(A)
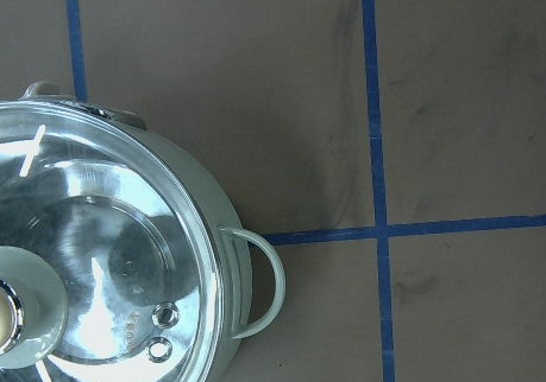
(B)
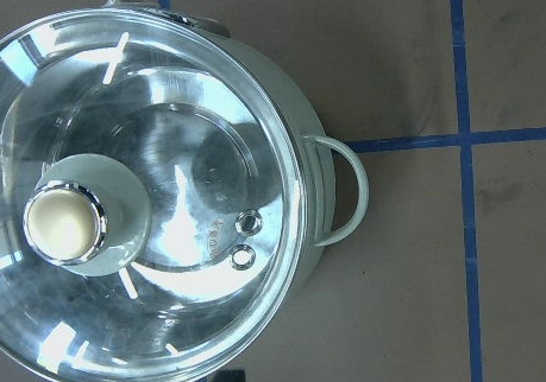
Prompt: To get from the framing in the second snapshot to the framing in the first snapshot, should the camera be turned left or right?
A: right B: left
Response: A

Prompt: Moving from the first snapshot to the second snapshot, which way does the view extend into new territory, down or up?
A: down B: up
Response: A

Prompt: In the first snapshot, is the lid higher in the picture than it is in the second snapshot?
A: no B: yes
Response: A

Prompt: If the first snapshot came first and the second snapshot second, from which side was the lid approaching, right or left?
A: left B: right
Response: A

